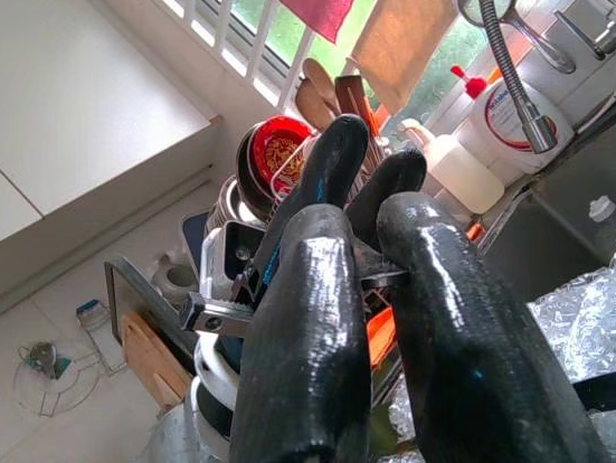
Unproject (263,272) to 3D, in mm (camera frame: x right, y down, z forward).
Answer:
(-19, 17, 189)

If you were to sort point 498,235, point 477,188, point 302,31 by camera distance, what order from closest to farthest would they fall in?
point 498,235 < point 477,188 < point 302,31

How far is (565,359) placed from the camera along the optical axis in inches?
5.86

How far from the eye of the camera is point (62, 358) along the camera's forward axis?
921 mm

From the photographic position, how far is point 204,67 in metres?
0.947

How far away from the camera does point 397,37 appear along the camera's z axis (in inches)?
27.35

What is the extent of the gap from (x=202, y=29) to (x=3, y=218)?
0.520 metres

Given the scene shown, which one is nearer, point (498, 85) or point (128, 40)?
point (498, 85)

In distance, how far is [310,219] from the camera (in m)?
0.082

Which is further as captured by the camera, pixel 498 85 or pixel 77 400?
pixel 77 400

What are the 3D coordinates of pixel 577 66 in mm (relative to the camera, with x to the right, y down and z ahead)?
(345, -211, 553)

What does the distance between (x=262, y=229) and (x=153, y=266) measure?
777 mm

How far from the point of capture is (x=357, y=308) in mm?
62

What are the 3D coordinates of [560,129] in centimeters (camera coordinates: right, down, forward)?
(33.3, -13.5, 57.2)

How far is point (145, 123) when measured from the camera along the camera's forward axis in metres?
0.916

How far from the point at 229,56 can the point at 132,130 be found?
0.245m

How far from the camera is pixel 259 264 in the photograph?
193 mm

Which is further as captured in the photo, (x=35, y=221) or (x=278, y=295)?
(x=35, y=221)

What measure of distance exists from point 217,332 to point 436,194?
26.88 inches

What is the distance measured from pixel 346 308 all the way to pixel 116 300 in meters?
0.612

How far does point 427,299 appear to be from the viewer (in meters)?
0.065

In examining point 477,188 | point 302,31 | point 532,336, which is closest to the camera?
point 532,336

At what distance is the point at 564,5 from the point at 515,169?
0.242 meters
